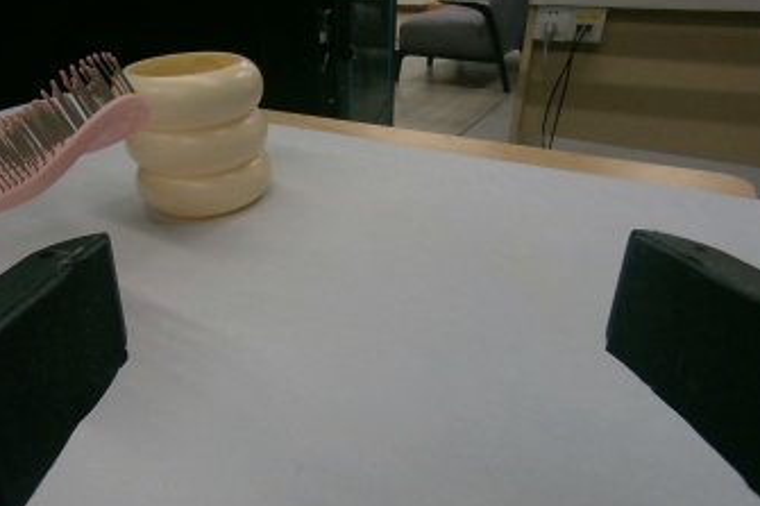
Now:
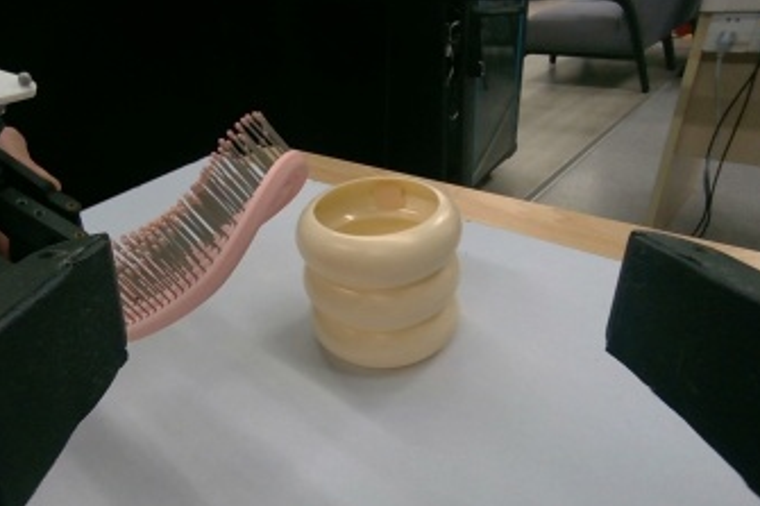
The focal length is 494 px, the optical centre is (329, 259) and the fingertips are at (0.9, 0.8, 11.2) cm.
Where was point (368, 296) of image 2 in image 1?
[179, 138]
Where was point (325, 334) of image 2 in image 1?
[148, 192]
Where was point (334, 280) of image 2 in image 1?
[145, 125]
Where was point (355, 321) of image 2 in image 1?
[169, 168]
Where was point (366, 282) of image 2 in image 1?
[175, 122]
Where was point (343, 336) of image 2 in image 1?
[162, 188]
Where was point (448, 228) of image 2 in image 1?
[247, 79]
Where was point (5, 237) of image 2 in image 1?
out of view
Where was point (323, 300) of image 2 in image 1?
[145, 156]
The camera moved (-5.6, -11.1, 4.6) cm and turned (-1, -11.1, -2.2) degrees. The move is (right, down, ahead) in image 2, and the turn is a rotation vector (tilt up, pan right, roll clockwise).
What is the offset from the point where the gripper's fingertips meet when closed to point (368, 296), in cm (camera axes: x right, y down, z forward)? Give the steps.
In image 1: (179, 138)
Lens distortion: small
Corrected for the turn = (179, 138) rotated by (1, 11.1, 2.2) degrees = (283, 130)
Parallax in y = 130 - 296 = -166 px
Pixels from centre = 130 - 259 = -129 px
Depth = (focal length * move down - pixels from centre * move ahead) / parallax = (494 * (-11.1) - (-129) * 4.6) / (-166) = (-5483.4 - (-593.4)) / (-166) = -4890 / (-166) = 29.5 cm
Right of the camera = (x - centre x) * depth / focal length = (368 - 329) * 29.5 / 494 = 2.3 cm
Down from the camera = (y - centre y) * depth / focal length = (296 - 259) * 29.5 / 494 = 2.2 cm
From the fingertips = (right, down, depth) - fingertips = (2.3, 2.2, 29.5) - (0.9, 0.8, 11.2) = (1.4, 1.4, 18.3) cm
Between the fingers? no
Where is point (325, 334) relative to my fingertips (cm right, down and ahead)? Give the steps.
In image 1: (148, 192)
Lens distortion: small
Corrected for the turn = (148, 192) rotated by (1, 11.1, 2.2) degrees = (253, 182)
Parallax in y = 182 - 334 = -152 px
Pixels from centre = 182 - 259 = -77 px
Depth = (focal length * move down - pixels from centre * move ahead) / parallax = (494 * (-11.1) - (-77) * 4.6) / (-152) = (-5483.4 - (-354.2)) / (-152) = -5129.2 / (-152) = 33.7 cm
Right of the camera = (x - centre x) * depth / focal length = (325 - 329) * 33.7 / 494 = -0.3 cm
Down from the camera = (y - centre y) * depth / focal length = (334 - 259) * 33.7 / 494 = 5.1 cm
From the fingertips = (right, down, depth) - fingertips = (-0.3, 5.1, 33.7) - (0.9, 0.8, 11.2) = (-1.2, 4.3, 22.5) cm
Between the fingers? no
